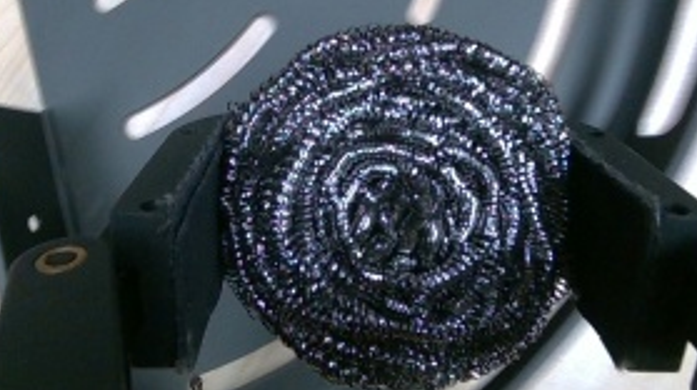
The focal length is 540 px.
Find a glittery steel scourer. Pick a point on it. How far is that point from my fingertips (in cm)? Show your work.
Where the fingertips would meet: pixel (383, 156), depth ≈ 11.4 cm
Glittery steel scourer: pixel (398, 143), depth ≈ 8.3 cm
Ahead = object depth - fingertip depth = 8.3 - 11.4 = -3.1 cm
Right of the fingertips ≈ 0.0 cm
Down from the fingertips ≈ -0.4 cm
Straight-line distance = sqrt(ahead^2 + right^2 + down^2) = sqrt((-3.1)^2 + 0.0^2 + (-0.4)^2) = 3.1 cm
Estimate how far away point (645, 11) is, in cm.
16.8
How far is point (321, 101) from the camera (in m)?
0.085
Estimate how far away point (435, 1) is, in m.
0.169
